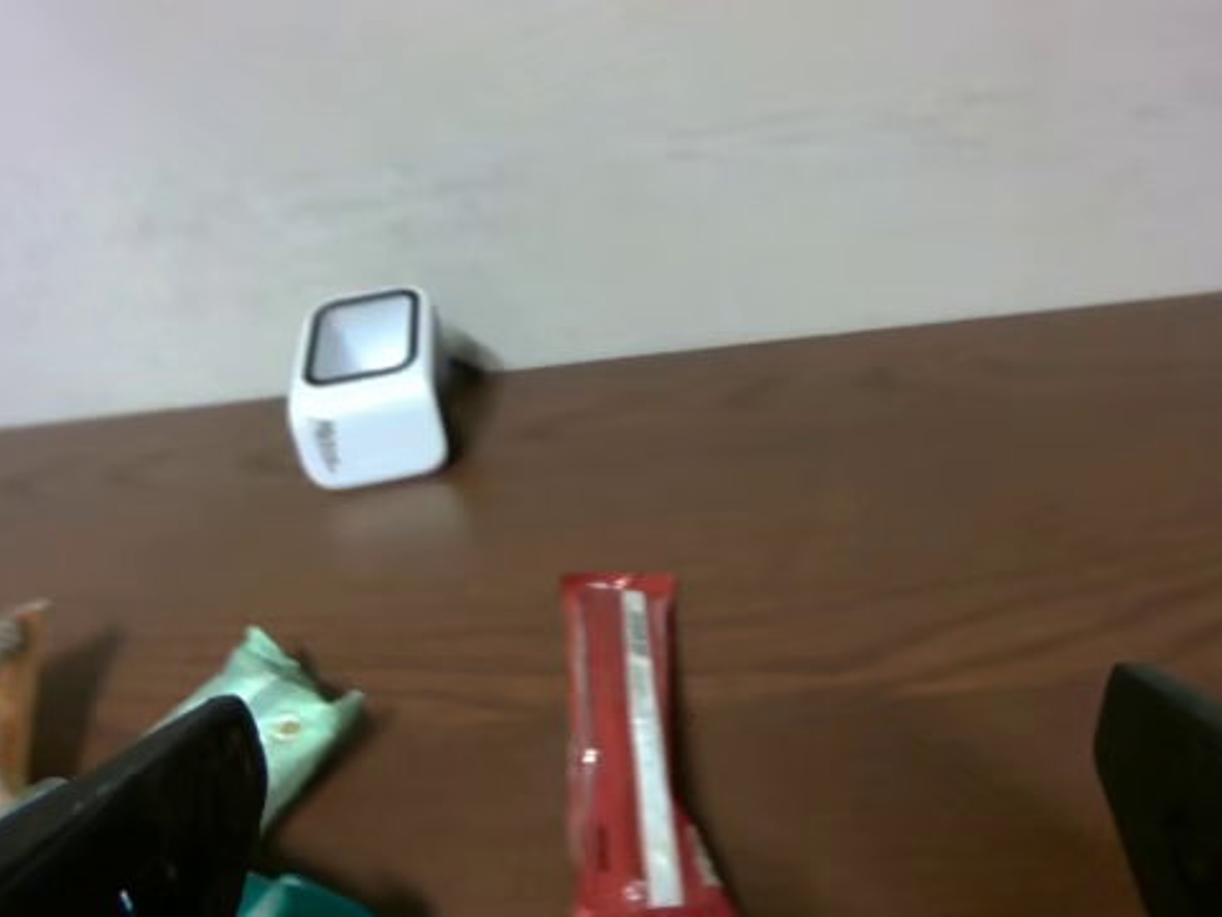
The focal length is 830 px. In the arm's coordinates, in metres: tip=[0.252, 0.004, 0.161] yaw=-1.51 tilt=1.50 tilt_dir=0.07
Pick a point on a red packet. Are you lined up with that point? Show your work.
Red packet: at (647, 874)
Going straight down, the gripper lands: below the image
Error right in the image ≈ -0.027 m
Error up in the image ≈ 0.088 m
Image right, in the arm's axes = (cos(yaw), sin(yaw)) = (cos(-1.51), sin(-1.51)) = (0.061, -0.998)
Image up, in the arm's axes = (-sin(yaw), cos(yaw)) = (0.998, 0.061)
Move = error right × image right + error up × image up = -0.027 × (0.061, -0.998) + 0.088 × (0.998, 0.061) = (0.086, 0.032) m
Goal = tip + move = (0.252, 0.004) + (0.086, 0.032) = (0.338, 0.036) m
Length of the move = √(0.086² + 0.032²) = 0.092 m
Lined up (within 0.02 m)? 0.092 ≥ 0.02, so no
